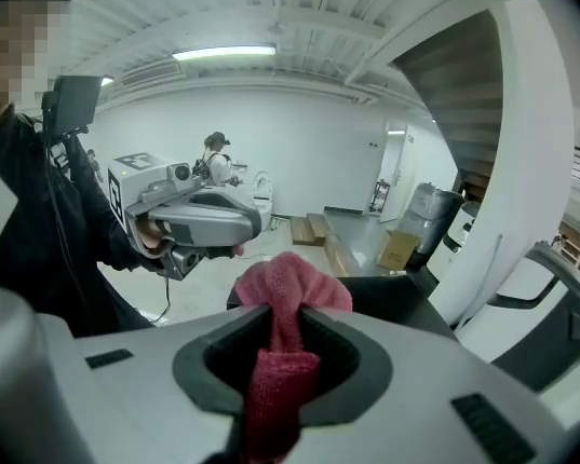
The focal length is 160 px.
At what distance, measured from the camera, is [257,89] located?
88.89 inches

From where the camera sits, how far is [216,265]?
2050 millimetres

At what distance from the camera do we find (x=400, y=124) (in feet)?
8.825

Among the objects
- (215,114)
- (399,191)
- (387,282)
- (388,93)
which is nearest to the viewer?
(387,282)

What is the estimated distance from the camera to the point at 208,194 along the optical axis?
16.8 centimetres

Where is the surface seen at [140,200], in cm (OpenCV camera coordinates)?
(-15.3, -3.1, 12.9)

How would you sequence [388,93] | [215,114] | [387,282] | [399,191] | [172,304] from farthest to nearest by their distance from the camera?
1. [399,191]
2. [215,114]
3. [388,93]
4. [172,304]
5. [387,282]

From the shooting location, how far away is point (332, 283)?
0.388ft

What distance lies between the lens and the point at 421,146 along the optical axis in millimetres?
2719

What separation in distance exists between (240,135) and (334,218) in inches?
96.92

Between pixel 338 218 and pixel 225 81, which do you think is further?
pixel 338 218

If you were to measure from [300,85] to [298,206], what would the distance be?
228.7cm

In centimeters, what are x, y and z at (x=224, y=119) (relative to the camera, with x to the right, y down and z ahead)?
(-119.5, -206.6, 246.8)

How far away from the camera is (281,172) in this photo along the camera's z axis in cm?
305.6

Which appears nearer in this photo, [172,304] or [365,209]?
[172,304]

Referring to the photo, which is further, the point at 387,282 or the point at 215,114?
the point at 215,114

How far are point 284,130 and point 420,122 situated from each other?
118.21 inches

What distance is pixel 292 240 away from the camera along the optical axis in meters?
2.817

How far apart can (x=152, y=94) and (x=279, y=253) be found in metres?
3.770

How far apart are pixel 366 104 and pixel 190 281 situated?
13.424 feet

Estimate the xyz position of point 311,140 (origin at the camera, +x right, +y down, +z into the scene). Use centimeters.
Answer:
(42.1, -171.9, 280.9)

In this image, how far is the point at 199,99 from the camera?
2215 mm

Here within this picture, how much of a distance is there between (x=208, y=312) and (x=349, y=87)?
3690mm
